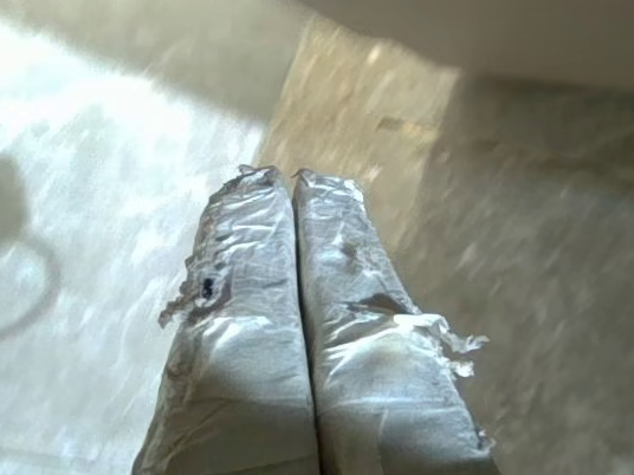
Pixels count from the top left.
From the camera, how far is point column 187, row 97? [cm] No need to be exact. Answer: 62 centimetres
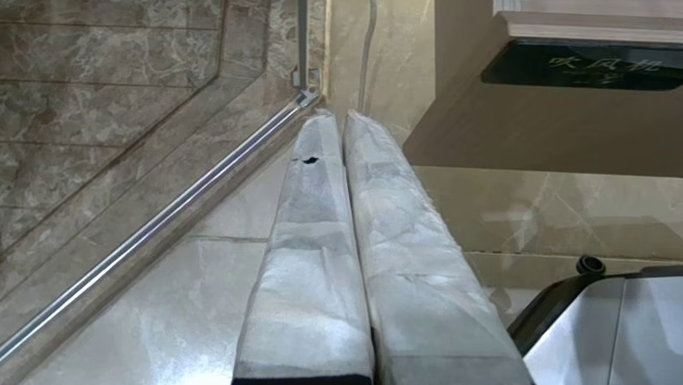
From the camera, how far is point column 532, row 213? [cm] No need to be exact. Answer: 69 centimetres
